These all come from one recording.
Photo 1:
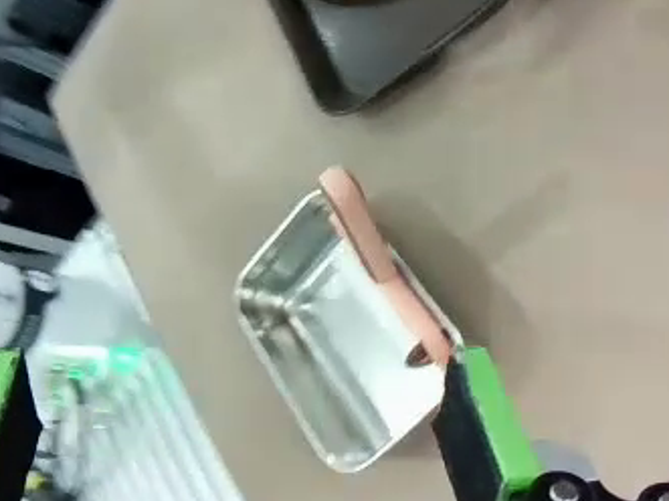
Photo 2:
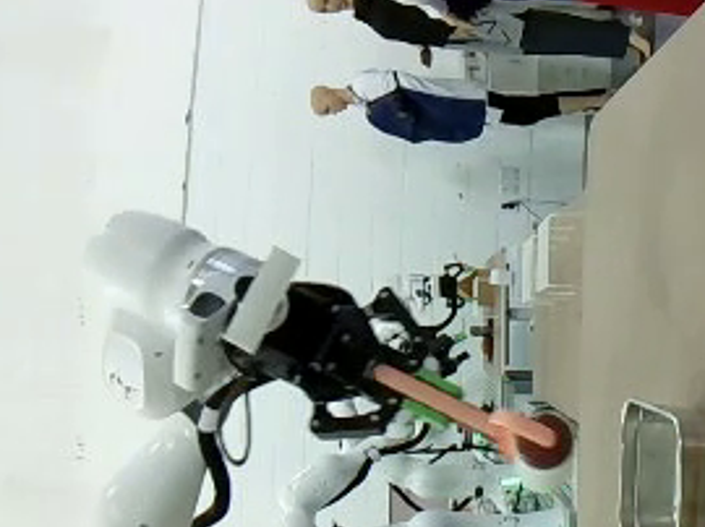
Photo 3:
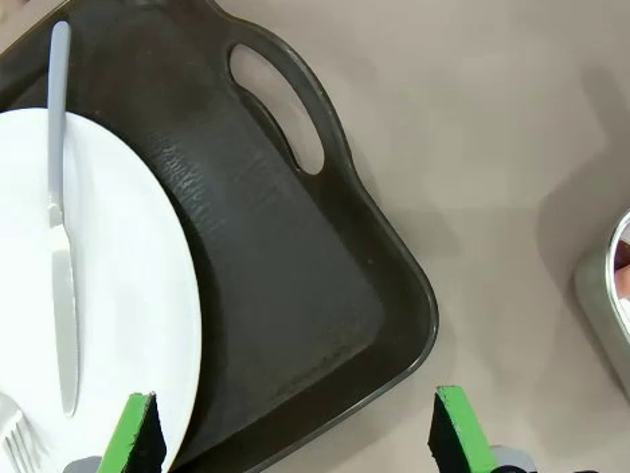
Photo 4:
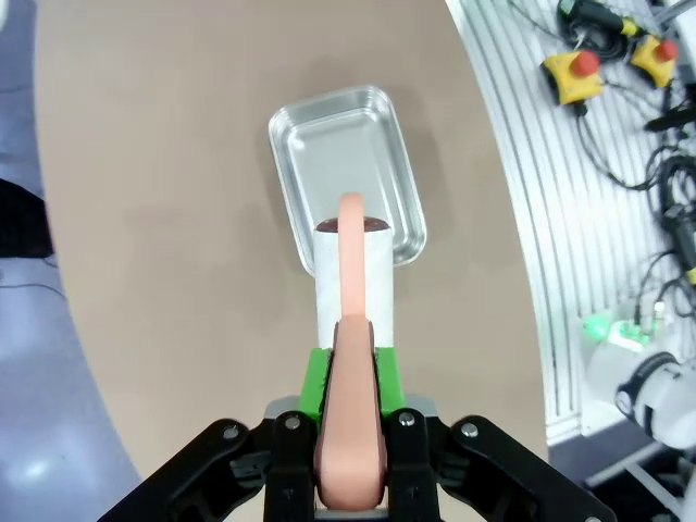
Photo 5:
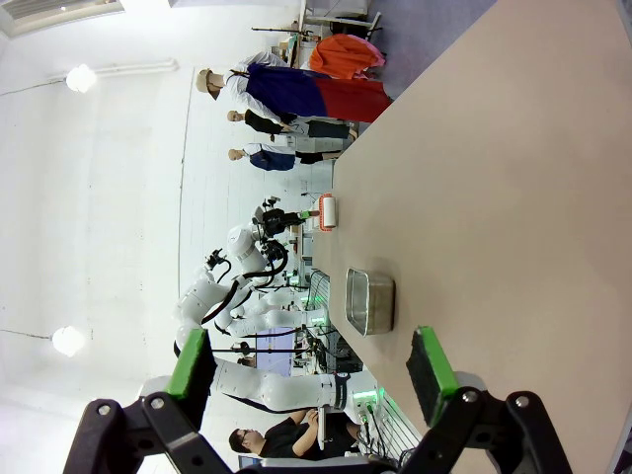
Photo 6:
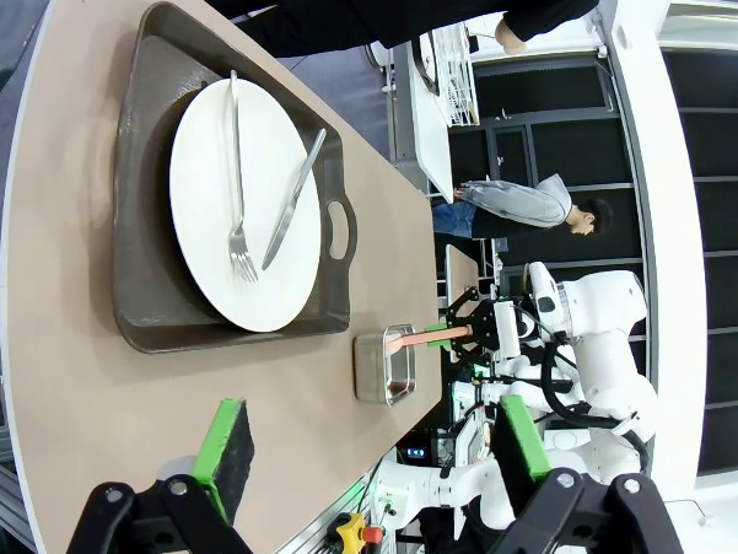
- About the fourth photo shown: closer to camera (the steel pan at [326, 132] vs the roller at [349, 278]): The roller.
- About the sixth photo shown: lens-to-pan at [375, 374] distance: 66 centimetres.
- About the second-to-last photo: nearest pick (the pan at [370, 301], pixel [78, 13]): The pan at [370, 301].
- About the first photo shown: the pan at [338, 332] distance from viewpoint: 56 centimetres.
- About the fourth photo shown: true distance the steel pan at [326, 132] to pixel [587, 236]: 46 centimetres.
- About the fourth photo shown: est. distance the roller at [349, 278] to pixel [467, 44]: 56 centimetres.
